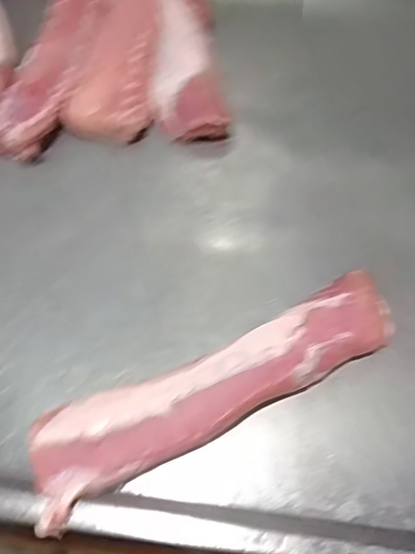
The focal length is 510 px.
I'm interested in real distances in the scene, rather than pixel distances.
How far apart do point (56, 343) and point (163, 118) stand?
44.1 centimetres

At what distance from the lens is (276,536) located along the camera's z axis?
582 mm

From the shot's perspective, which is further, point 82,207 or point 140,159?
point 140,159

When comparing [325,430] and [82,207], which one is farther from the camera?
[82,207]

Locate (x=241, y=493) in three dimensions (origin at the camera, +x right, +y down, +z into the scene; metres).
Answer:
(0.044, 0.286, 0.668)

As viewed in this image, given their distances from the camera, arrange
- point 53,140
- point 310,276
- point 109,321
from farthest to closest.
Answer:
1. point 53,140
2. point 310,276
3. point 109,321

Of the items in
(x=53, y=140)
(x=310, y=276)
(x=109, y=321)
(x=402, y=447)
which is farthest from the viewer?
(x=53, y=140)

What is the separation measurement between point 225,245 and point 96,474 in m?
0.41

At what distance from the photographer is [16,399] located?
2.288ft

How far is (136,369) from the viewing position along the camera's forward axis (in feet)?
2.34

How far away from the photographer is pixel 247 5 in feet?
3.66

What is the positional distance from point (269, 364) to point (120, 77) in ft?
1.98

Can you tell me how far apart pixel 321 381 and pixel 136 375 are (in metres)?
0.25

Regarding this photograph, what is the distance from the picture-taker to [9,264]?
79.1cm

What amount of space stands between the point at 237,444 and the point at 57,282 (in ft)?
1.16

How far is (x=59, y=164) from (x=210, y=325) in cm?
36.6

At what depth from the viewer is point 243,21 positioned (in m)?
1.12

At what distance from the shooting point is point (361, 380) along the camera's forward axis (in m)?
0.71

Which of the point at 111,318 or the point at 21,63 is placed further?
the point at 21,63

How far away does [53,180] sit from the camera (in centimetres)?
84.0

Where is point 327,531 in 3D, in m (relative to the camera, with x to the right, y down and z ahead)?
(0.145, 0.307, 0.605)

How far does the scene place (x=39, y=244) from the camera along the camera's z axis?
79.7cm

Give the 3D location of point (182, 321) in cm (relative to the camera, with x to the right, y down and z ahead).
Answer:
(-3.6, 6.7, 76.3)
